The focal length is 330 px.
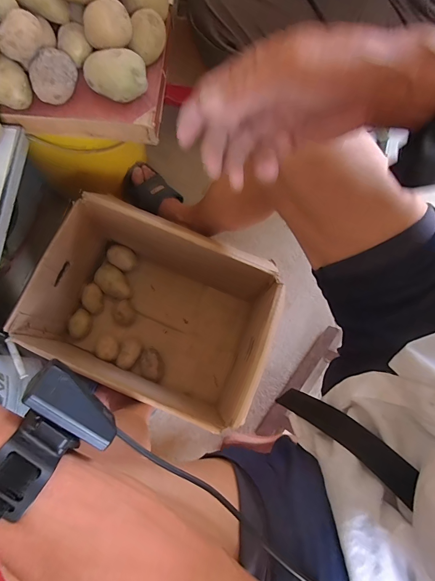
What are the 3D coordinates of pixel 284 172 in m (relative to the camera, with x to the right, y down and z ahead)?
(0.074, -0.132, 0.378)

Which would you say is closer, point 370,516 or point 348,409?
point 370,516

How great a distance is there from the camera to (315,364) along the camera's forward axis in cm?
77.1

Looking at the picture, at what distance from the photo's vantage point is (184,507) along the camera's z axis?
28.4 centimetres

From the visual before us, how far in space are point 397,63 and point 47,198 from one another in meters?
0.787

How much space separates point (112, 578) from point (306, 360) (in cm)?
65.9

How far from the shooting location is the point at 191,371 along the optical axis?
2.491 ft

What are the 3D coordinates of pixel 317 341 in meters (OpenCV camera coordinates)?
(0.236, 0.120, 0.813)

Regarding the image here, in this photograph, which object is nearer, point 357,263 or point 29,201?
point 357,263

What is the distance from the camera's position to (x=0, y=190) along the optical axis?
42.3cm

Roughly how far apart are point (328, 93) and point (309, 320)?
24.77 inches

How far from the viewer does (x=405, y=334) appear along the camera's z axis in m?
0.395

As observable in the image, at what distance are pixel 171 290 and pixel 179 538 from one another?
60.6cm

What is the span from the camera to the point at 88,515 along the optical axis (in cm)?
20.7

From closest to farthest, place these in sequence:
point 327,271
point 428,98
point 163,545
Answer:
point 163,545 < point 428,98 < point 327,271

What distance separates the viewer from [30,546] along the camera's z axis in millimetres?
191

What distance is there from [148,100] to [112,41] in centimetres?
7.6

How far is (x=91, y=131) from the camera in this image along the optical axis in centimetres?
45.5

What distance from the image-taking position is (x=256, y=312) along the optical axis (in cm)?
80.1

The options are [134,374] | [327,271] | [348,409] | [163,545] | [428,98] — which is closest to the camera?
[163,545]

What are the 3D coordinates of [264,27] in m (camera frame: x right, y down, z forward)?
(0.075, -0.424, 0.543)

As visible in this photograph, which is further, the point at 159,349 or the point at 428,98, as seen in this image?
the point at 159,349

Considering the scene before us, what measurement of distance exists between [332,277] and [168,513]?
12.46 inches
